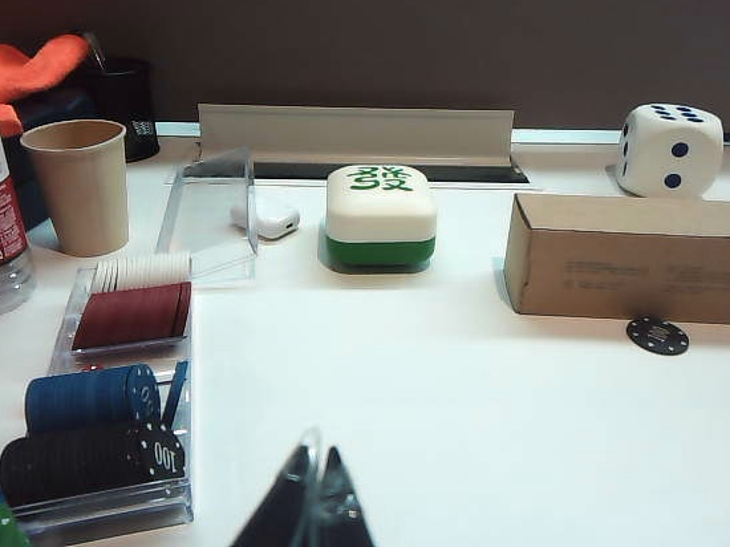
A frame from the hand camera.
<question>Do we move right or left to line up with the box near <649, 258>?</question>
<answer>It's right for the box near <649, 258>.</answer>
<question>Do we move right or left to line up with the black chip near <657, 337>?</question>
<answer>It's right for the black chip near <657, 337>.</answer>
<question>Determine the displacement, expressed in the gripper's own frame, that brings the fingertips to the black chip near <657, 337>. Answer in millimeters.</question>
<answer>Go 196mm to the right, 179mm down and 255mm forward.</answer>
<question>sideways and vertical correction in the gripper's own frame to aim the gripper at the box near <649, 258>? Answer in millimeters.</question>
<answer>The in-plane displacement from the gripper axis to the box near <649, 258> amounts to 191mm to the right and 133mm down.</answer>
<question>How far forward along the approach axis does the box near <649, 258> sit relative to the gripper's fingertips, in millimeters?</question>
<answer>Close to 282mm.</answer>
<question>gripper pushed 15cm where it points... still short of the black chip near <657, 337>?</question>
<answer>yes</answer>
